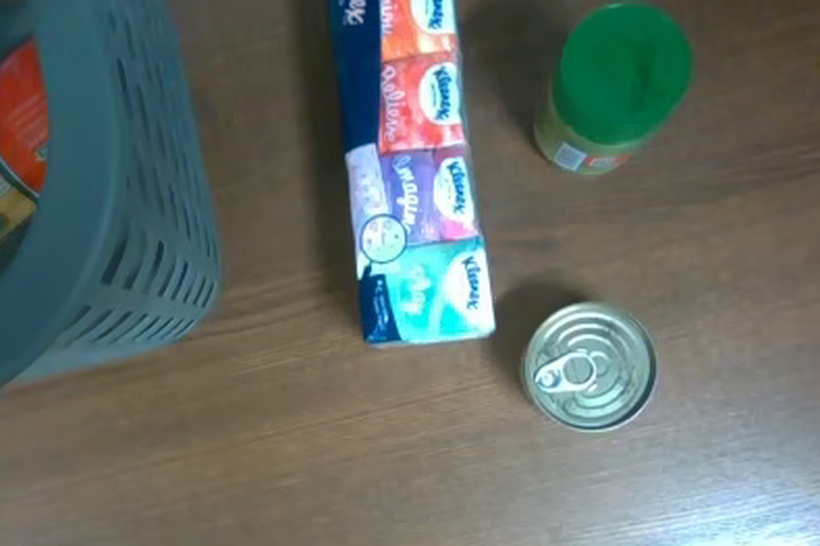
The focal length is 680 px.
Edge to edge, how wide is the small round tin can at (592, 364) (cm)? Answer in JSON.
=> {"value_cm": 7.4}
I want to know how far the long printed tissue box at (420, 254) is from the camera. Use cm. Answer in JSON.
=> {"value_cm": 37.8}
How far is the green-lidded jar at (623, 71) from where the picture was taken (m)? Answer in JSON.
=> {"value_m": 0.347}
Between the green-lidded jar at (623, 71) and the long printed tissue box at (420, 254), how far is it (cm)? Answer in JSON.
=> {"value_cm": 14.0}
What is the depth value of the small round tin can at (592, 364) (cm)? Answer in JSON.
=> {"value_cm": 39.4}
